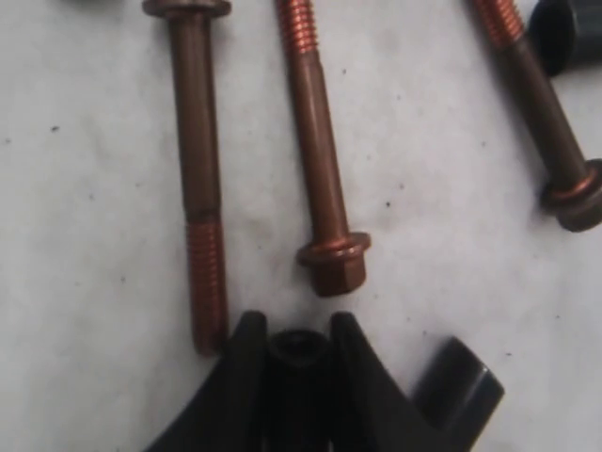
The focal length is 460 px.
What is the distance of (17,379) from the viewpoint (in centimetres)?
11.8

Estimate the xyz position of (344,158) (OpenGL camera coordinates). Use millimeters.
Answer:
(10, 12, -125)

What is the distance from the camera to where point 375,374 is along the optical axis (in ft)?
0.303

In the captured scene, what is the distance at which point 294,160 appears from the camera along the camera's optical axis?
122 mm

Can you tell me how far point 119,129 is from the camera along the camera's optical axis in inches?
4.43

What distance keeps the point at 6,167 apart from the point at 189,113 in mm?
44

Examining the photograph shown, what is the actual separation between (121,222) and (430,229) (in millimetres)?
82

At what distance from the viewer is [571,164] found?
0.124 m

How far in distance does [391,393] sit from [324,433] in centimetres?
2.6

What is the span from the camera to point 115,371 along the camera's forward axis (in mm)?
122

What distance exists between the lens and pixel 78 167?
113mm

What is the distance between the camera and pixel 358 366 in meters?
0.095

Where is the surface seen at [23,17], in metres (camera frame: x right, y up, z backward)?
(-0.063, 0.042, -0.104)

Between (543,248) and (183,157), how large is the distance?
10.4 cm

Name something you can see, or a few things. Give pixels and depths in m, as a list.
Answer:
- black sleeve [298,367]: 0.100 m
